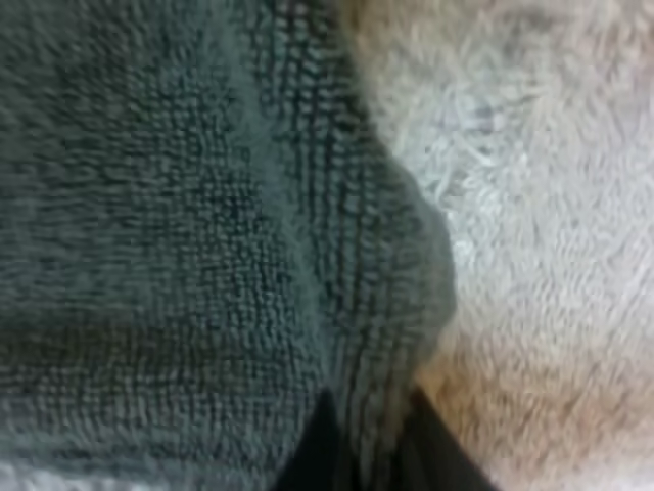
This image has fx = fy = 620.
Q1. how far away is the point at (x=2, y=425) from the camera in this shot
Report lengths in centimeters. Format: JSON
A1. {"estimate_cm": 10.6}

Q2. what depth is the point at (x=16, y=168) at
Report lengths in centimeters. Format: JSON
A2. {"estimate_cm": 9.4}

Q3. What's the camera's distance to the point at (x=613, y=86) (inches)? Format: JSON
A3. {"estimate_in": 3.7}

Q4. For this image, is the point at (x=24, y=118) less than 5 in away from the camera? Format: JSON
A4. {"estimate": true}

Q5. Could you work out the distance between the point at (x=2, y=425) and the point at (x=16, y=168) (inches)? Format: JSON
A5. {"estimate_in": 1.7}

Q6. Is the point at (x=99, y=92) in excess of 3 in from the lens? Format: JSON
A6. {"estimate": true}

